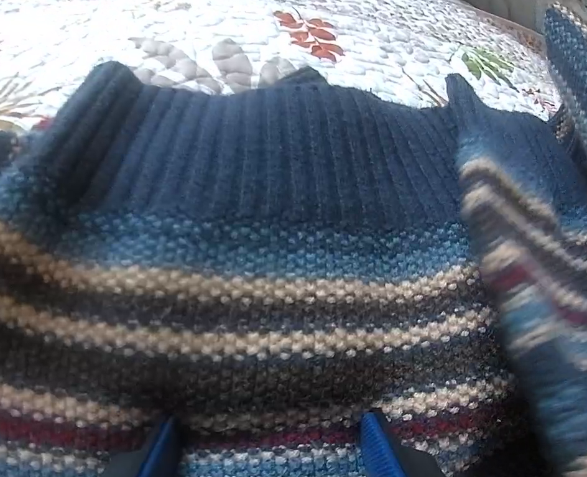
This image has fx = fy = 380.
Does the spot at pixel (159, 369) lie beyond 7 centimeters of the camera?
Yes.
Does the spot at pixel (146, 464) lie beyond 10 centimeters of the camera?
No.
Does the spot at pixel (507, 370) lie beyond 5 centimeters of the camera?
Yes.
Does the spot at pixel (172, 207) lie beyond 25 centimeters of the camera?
No.
